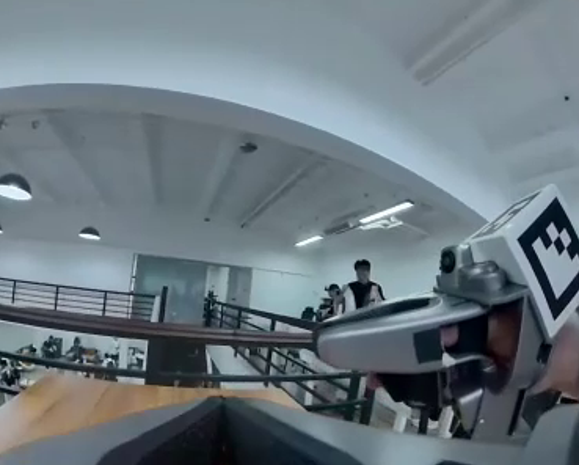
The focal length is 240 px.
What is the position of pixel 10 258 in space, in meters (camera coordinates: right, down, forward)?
(-7.534, 0.286, 3.653)

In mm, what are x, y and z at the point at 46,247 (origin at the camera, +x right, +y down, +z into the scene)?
(-6595, 80, 4378)

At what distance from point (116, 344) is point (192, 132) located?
5.825 meters

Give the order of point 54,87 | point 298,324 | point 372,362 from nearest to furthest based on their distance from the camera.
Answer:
point 372,362 → point 54,87 → point 298,324

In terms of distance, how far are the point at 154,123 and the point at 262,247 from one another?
14.917 ft

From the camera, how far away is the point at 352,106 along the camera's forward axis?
1.740m

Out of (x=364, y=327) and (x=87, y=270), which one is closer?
(x=364, y=327)

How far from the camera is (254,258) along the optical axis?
22.688 ft

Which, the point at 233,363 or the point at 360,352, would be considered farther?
the point at 233,363

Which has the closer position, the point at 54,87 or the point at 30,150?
the point at 54,87

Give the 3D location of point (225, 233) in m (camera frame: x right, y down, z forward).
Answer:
(-1.868, -0.010, 6.861)

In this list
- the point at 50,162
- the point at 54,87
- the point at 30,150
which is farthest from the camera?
the point at 50,162

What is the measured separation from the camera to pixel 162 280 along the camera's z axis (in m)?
6.063

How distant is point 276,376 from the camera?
1093 millimetres

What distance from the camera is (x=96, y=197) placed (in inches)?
198.90

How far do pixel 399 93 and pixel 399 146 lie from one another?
2.540ft

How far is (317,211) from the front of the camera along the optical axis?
6.208m

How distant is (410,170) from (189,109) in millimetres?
1588

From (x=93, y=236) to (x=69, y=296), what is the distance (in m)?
2.219

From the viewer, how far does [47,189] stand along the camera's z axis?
4.021 m

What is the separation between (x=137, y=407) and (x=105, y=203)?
6872 millimetres

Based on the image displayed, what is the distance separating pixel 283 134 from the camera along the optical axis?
1513 mm

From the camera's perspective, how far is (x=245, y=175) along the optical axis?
190.45 inches
